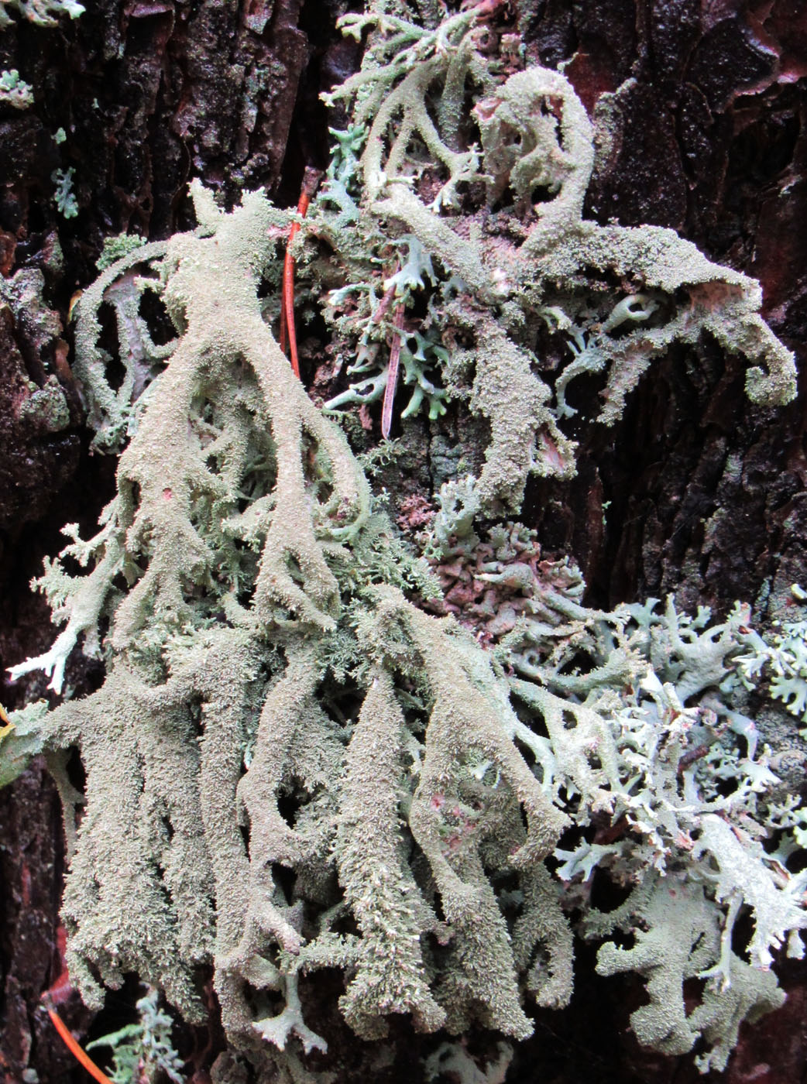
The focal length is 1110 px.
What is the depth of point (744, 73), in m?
0.10
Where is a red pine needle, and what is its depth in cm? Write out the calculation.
Position in the image: (289, 289)
Edges: (297, 379), (303, 187)
Apparent size = √((303 − 297)² + (379 − 187)²) = 192 px
True size ≈ 1.9 cm
Distance from the camera = focal length × true size / apparent size = 1110 × 1.9 / 192 = 11.0 cm
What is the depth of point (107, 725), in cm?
10.3
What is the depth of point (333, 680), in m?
0.10
